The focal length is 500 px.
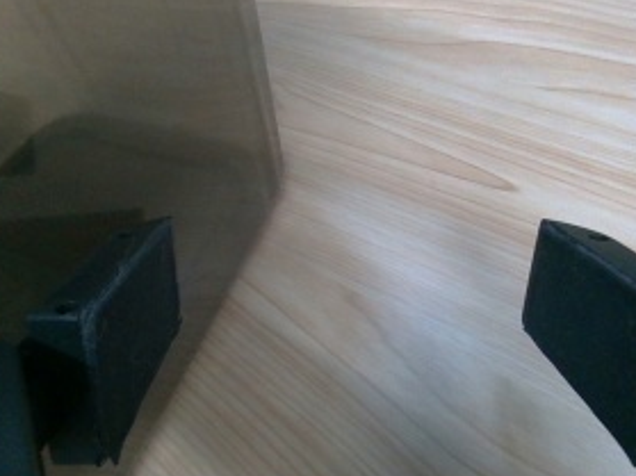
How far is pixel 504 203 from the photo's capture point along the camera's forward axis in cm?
15.5

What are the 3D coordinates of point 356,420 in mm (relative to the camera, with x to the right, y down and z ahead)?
(10, 46, 128)

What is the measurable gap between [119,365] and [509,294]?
0.105 meters

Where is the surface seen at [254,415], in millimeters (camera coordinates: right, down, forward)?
(-17, 47, 132)

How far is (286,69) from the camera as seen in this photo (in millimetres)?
207

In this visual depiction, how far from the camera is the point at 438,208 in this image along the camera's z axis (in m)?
0.158

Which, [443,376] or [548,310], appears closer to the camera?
[548,310]

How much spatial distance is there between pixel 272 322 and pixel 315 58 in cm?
11.9

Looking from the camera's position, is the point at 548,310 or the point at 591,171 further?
the point at 591,171

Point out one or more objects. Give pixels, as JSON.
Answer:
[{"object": "container wall", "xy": [26, 80]}]

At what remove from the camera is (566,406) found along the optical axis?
12.2 cm

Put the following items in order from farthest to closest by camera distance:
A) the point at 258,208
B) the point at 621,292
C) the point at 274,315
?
the point at 258,208 → the point at 274,315 → the point at 621,292

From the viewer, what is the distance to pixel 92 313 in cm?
6.7

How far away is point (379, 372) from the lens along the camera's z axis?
0.133 m

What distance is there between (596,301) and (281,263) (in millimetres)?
94

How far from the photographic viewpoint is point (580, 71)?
18.0 centimetres

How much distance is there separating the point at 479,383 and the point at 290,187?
8.7 cm

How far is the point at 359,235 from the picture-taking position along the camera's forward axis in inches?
6.20
